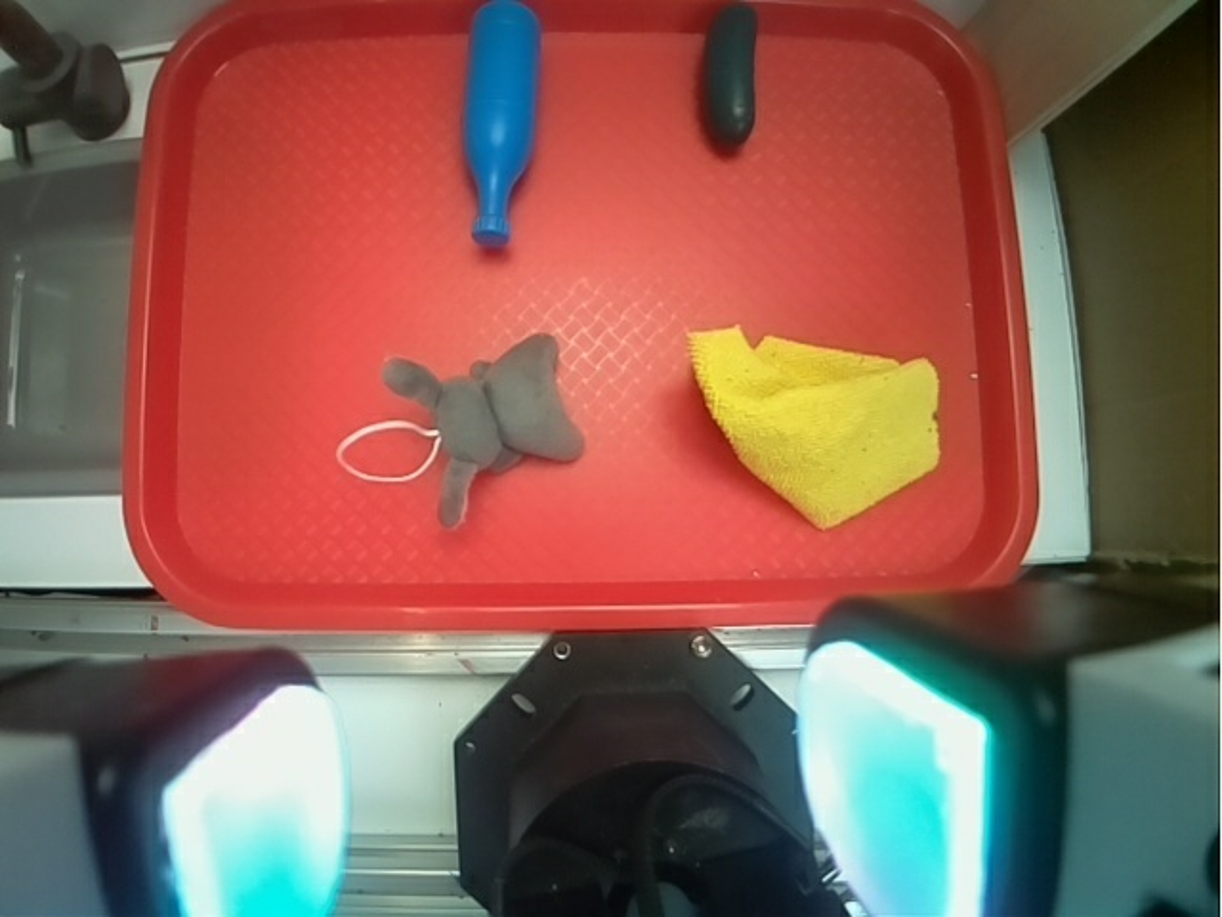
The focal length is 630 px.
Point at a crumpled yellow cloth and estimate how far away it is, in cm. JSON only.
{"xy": [823, 419], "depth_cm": 23.9}
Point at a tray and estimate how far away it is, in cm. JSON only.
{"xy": [287, 554], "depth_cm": 28.1}
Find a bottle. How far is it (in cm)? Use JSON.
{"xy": [501, 111], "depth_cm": 27.2}
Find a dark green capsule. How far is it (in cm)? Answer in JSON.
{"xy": [728, 73], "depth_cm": 27.3}
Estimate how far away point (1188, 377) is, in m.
0.236
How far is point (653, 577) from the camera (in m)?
0.281
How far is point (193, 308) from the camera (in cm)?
28.6
